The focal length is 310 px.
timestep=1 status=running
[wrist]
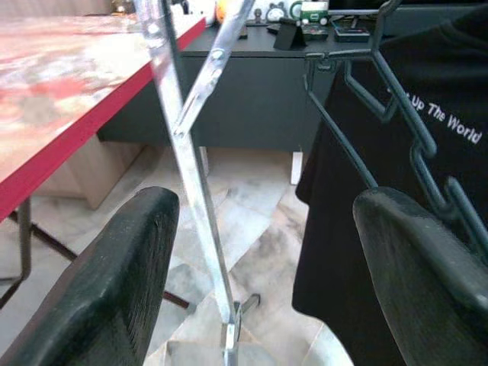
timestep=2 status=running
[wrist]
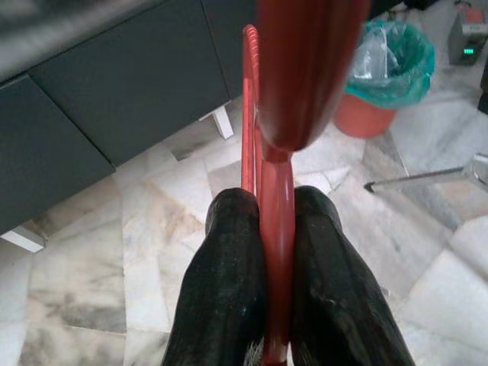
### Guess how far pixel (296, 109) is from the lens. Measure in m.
0.063

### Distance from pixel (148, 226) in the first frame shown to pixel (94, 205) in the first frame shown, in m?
1.351

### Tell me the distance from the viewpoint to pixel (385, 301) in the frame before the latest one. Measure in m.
0.084

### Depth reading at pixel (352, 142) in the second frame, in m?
1.023

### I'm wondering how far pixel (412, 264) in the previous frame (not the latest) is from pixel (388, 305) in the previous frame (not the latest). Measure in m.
0.020

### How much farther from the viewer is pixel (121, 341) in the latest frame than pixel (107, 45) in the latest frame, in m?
0.196

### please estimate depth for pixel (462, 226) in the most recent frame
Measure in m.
0.830

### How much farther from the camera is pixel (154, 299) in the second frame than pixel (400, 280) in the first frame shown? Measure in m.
0.795

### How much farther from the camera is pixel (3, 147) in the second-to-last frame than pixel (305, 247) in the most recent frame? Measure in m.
0.142

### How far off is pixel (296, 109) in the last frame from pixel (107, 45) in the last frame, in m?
0.698

